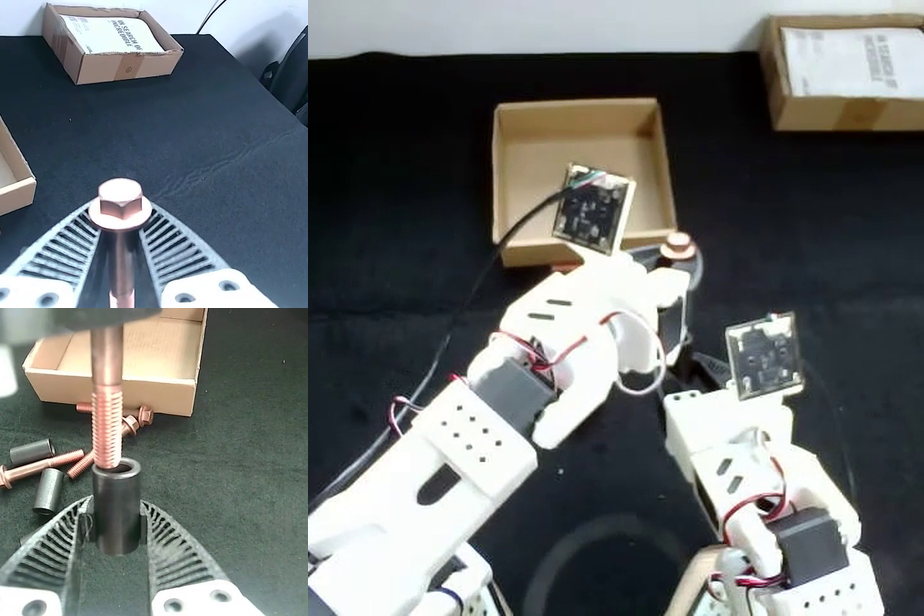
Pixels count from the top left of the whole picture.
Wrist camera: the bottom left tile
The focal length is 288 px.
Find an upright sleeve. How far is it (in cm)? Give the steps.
Pixel: (117, 513)
Edge pixels: (114, 555), (116, 468)
Apparent span = sqrt((116 - 114)^2 + (555 - 468)^2) = 87 px
Real span ≈ 3.7 cm
Distance = focal length * real span / apparent span = 288 * 3.7 / 87 = 12.2 cm
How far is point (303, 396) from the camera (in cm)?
27.8
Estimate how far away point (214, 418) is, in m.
0.27
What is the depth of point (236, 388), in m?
0.29
